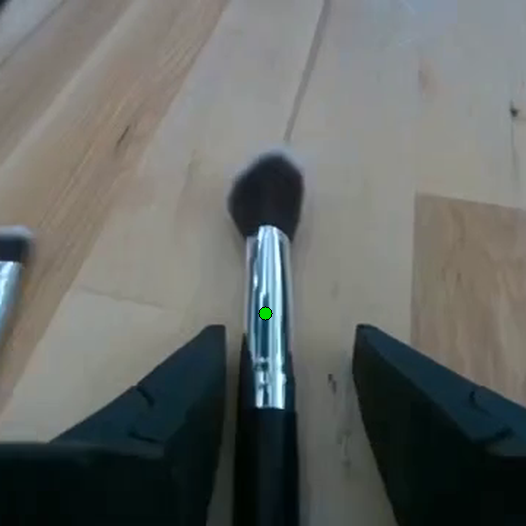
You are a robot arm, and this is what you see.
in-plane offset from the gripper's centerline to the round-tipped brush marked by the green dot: 0.7cm left, then 1.2cm up
